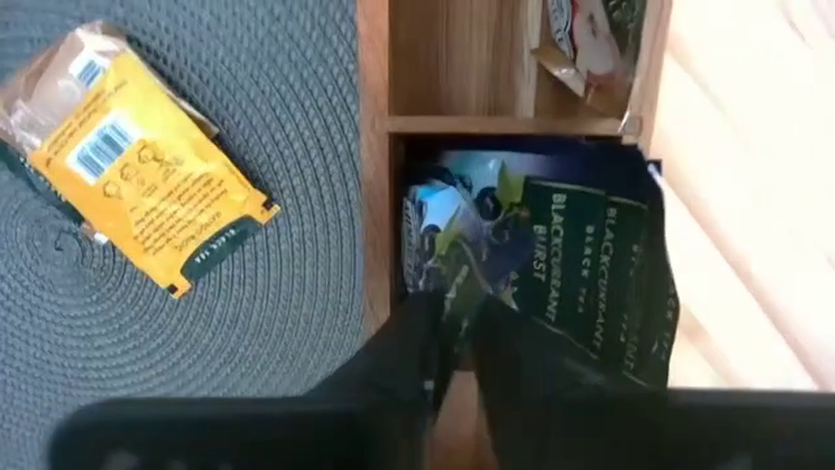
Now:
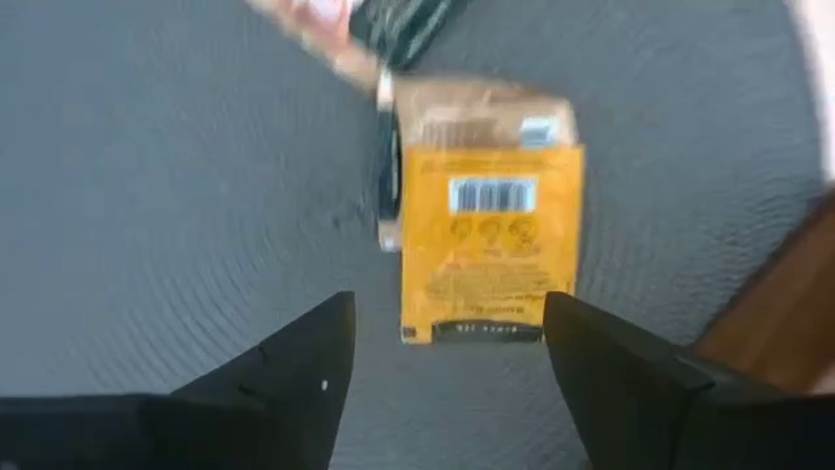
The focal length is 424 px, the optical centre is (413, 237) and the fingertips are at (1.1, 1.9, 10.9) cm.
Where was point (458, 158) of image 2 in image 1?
[52, 139]
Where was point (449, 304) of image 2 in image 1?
[170, 248]
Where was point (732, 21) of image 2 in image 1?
out of view
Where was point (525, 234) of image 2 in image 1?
[154, 156]
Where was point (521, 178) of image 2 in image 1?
[104, 116]
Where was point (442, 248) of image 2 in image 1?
[120, 213]
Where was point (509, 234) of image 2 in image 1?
[145, 165]
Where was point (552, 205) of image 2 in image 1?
[148, 116]
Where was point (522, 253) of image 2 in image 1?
[170, 172]
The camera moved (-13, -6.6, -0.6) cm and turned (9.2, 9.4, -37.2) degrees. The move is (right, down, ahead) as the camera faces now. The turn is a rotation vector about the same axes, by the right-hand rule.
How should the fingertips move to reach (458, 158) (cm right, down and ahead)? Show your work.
Match in image 1: (52, 139)
Lens distortion: small
Without the rotation = (52, 139) rotated by (-9.2, -9.4, 37.2) degrees = (80, -38)
Shift in x = 80 - 458 = -378 px
Pixels from centre = 80 - 413 = -333 px
Depth = (focal length · move right - pixels from centre · move ahead) / shift = (424 · (-13) - (-333) · (-0.6)) / (-378) = (-5512 - 199.8) / (-378) = -5711.8 / (-378) = 15.1 cm
Right of the camera = (x - centre x) · depth / focal length = (458 - 413) · 15.1 / 424 = 1.6 cm
Down from the camera = (y - centre y) · depth / focal length = (158 - 237) · 15.1 / 424 = -2.8 cm
From the fingertips = (right, down, depth) - fingertips = (1.6, -2.8, 15.1) - (1.1, 1.9, 10.9) = (0.5, -4.7, 4.2) cm
Between the fingers? no
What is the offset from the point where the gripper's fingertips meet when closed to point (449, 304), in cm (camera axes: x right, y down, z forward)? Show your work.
Match in image 1: (170, 248)
Lens distortion: small
Without the rotation = (170, 248) rotated by (-9.2, -9.4, 37.2) degrees = (103, 128)
Shift in x = 103 - 449 = -346 px
Pixels from centre = 103 - 413 = -310 px
Depth = (focal length · move right - pixels from centre · move ahead) / shift = (424 · (-13) - (-310) · (-0.6)) / (-346) = (-5512 - 186) / (-346) = -5698 / (-346) = 16.5 cm
Right of the camera = (x - centre x) · depth / focal length = (449 - 413) · 16.5 / 424 = 1.4 cm
Down from the camera = (y - centre y) · depth / focal length = (304 - 237) · 16.5 / 424 = 2.6 cm
From the fingertips = (right, down, depth) - fingertips = (1.4, 2.6, 16.5) - (1.1, 1.9, 10.9) = (0.3, 0.7, 5.6) cm
Between the fingers? no
